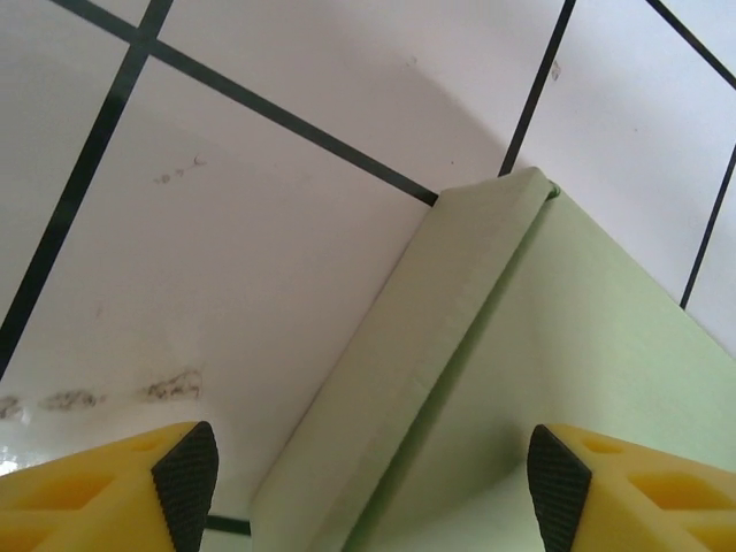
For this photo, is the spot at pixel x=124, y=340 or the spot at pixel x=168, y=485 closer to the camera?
The spot at pixel x=168, y=485, it seems.
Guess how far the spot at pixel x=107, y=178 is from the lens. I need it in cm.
Maybe 9.8 cm.
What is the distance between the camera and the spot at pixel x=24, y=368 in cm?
9.5 cm, roughly.
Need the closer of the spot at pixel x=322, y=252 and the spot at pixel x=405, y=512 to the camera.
The nearer one is the spot at pixel x=405, y=512.
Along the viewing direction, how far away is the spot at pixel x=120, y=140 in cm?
9.9 cm or so.
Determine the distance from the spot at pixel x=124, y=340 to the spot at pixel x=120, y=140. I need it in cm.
Looks like 4.4 cm.
